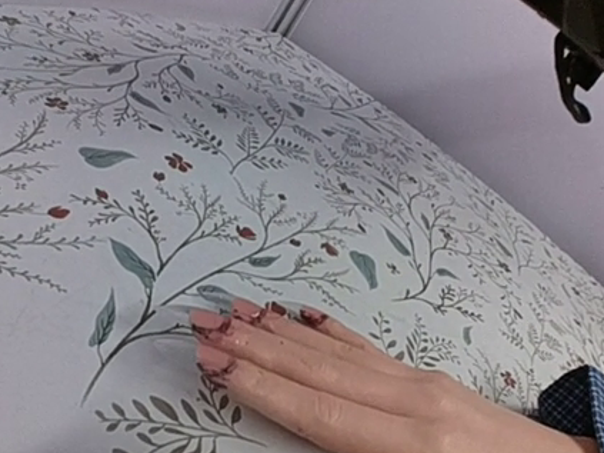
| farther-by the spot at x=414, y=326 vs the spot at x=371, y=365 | 3.1 inches. |
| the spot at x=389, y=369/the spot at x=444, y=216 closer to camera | The spot at x=389, y=369. |
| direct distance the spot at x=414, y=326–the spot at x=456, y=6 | 23.4 inches. |
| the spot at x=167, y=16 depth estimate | 19.8 inches. |
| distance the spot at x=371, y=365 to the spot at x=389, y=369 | 0.3 inches. |
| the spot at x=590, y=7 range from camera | 5.8 inches. |
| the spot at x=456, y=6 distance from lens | 26.5 inches. |
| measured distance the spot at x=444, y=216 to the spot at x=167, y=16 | 14.6 inches. |
